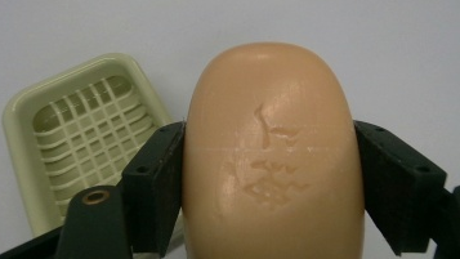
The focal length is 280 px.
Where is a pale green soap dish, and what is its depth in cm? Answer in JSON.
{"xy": [81, 132], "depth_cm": 17.6}
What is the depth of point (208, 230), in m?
0.069
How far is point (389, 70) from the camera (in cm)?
21.7
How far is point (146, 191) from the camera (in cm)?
6.6
